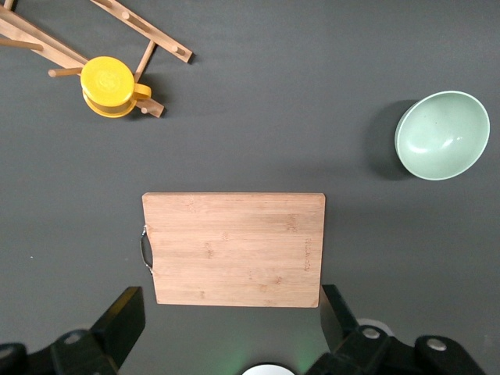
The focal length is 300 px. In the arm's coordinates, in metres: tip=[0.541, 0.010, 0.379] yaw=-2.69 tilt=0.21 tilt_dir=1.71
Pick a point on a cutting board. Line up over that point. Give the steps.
Cutting board: pixel (228, 249)
Where the gripper would land: (260, 164)
Gap right in the image ~ -0.062 m
Gap up in the image ~ -0.161 m
Image right, in the arm's axes = (cos(yaw), sin(yaw)) = (cos(-2.69), sin(-2.69)) = (-0.900, -0.436)
Image up, in the arm's axes = (-sin(yaw), cos(yaw)) = (0.436, -0.900)
Move = gap right * image right + gap up * image up = -0.062 * (-0.900, -0.436) + (-0.161) * (0.436, -0.900) = (-0.014, 0.172) m
Goal = tip + move = (0.541, 0.010) + (-0.014, 0.172) = (0.527, 0.182) m
Length of the move = sqrt((-0.014)**2 + 0.172**2) = 0.173 m
Lined up already (within 0.02 m)? 0.173 >= 0.02, so no
